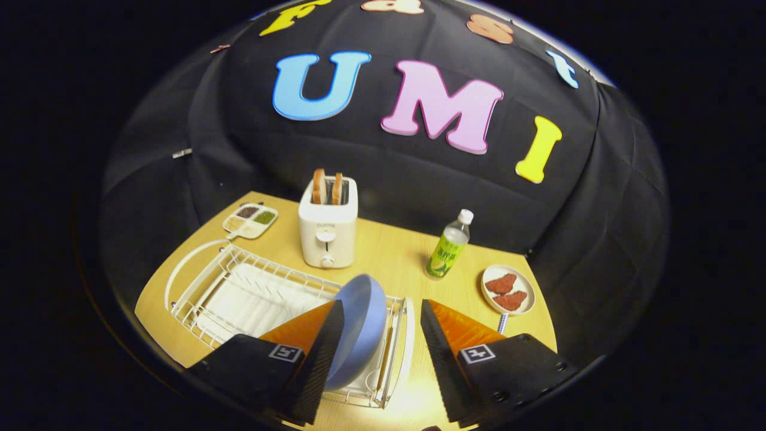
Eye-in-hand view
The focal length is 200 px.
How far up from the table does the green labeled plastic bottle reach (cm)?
20.2 centimetres

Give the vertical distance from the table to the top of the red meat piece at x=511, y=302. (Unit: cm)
2.0 centimetres

